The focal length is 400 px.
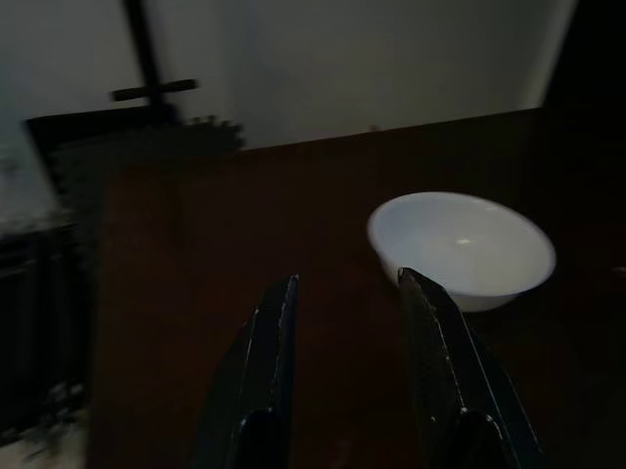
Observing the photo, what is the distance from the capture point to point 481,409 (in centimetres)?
6.5

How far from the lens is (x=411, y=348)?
3.66 inches

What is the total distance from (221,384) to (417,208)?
1.216ft

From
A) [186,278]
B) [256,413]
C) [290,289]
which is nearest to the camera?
[256,413]

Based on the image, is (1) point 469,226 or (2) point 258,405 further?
(1) point 469,226

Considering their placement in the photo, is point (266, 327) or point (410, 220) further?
point (410, 220)

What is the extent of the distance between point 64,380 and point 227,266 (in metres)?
0.695

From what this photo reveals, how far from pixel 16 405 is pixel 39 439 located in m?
0.082

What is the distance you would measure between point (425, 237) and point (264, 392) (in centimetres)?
36.8

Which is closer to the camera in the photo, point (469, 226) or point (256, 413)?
point (256, 413)

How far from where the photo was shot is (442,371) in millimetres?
75

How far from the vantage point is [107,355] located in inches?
12.48

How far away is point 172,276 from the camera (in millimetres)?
383

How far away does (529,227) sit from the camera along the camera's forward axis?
0.390 metres

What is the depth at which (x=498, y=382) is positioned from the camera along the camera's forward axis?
2.78 inches

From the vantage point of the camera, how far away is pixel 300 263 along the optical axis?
1.278 feet

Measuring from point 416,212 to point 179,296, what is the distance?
0.808 ft

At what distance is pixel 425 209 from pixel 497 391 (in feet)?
1.191

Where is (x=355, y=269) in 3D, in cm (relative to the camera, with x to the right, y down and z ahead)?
(3.6, 3.6, 38.5)

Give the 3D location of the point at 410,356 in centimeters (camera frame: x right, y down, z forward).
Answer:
(2.1, 2.9, 9.3)

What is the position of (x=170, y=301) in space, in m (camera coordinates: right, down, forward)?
(-0.131, 0.062, 0.358)

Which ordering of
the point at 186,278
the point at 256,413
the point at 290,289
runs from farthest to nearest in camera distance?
the point at 186,278 > the point at 290,289 > the point at 256,413

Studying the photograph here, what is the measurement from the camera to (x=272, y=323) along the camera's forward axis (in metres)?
0.084
